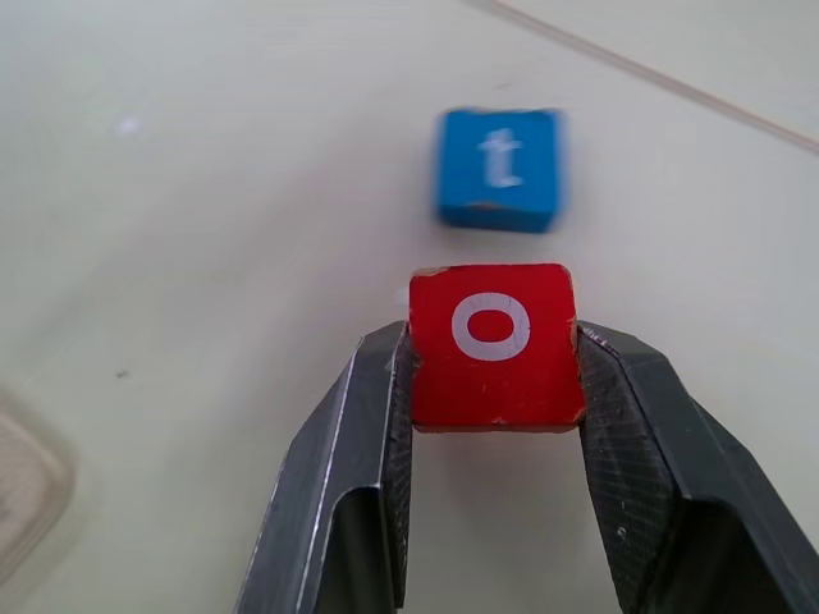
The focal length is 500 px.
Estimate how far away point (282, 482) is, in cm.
6.3
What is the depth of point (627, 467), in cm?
6.9
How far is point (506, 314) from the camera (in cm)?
9.8
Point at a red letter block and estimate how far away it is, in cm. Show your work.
Location: (490, 325)
Edges: (494, 265), (499, 429)
Size in the image = √((499 - 494)² + (429 - 265)²) = 164 px
True size ≈ 3.3 cm
Distance = focal length · true size / size in the image = 500 · 3.3 / 164 = 10.1 cm
